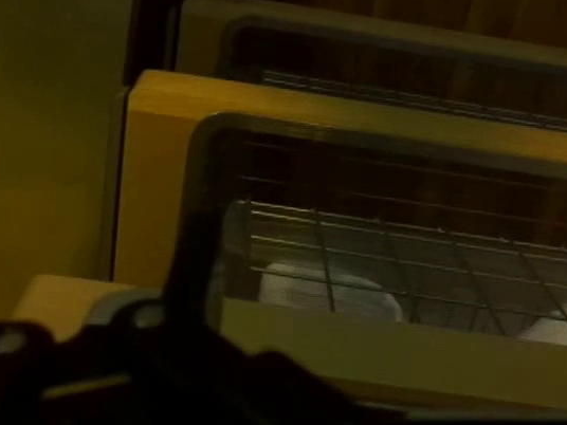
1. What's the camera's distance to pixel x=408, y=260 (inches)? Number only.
16.1
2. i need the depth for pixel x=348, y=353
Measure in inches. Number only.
9.8
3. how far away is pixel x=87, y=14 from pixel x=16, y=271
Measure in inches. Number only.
9.9
